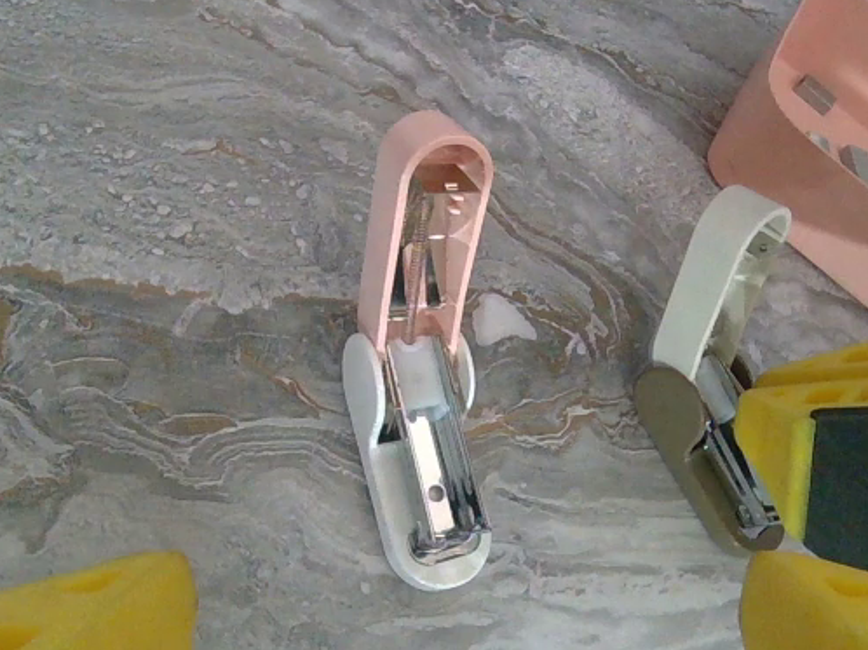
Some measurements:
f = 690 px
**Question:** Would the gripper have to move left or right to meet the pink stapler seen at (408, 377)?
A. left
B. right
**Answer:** A

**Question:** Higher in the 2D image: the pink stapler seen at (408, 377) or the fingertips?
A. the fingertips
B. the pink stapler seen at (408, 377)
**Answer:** B

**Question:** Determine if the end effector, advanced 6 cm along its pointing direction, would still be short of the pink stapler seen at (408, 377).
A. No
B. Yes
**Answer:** B

